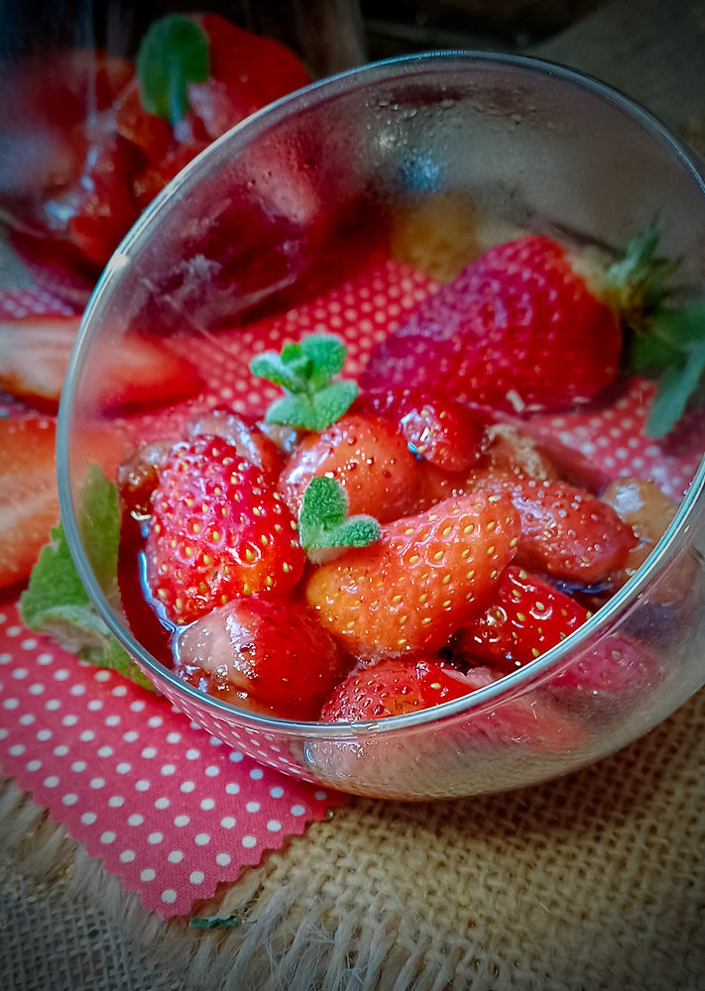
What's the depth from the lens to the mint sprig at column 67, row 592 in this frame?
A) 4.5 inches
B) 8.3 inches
B) 8.3 inches
